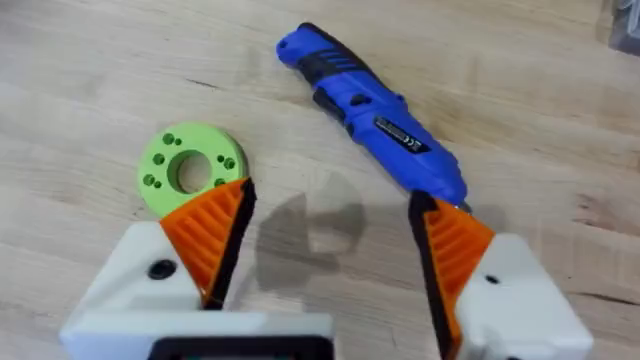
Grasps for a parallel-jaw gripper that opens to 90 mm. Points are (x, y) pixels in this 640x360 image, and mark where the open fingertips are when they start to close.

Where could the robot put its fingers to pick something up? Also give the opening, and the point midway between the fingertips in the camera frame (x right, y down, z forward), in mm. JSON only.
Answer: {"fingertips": [[337, 146], [401, 88]], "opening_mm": 77, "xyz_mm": [40, -51, 323]}

